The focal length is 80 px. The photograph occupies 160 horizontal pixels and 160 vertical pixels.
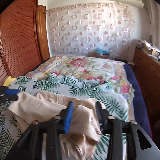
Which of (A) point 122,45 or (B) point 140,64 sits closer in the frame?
(B) point 140,64

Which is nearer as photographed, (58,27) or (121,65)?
(121,65)

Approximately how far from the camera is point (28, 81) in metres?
0.34

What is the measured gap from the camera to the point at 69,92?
26.6 cm

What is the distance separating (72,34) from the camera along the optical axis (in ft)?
5.53

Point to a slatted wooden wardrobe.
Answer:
[17,42]

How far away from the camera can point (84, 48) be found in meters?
1.83

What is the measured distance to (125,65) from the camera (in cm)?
105.1

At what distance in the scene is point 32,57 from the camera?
105.3cm

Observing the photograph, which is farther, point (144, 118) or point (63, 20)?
point (63, 20)

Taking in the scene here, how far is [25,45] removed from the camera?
2.779 ft

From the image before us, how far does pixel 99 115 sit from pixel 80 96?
167mm

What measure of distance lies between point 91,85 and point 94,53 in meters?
1.40

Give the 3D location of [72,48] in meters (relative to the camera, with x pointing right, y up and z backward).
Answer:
(-0.197, 0.833, -1.919)

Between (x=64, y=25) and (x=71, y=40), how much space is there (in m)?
0.47

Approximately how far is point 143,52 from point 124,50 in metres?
0.54

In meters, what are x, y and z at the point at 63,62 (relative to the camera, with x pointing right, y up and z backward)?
(-0.267, 0.288, -1.183)

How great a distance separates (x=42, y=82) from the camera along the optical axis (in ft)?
1.09
